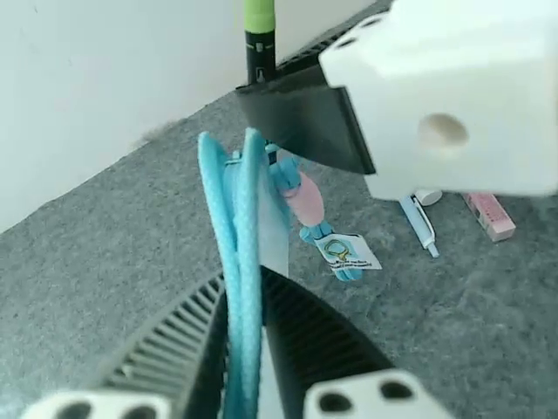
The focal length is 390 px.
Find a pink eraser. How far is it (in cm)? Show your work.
Location: (490, 214)
Edges: (478, 221), (500, 205)
Span in the image = √((500 − 478)² + (221 − 205)²) = 27 px
Physical span ≈ 2.0 cm
Distance from the camera = focal length × physical span ÷ span in the image = 390 × 2.0 ÷ 27 = 28.9 cm
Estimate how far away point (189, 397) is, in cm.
7.6
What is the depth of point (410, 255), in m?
0.314
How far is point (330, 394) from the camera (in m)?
0.074
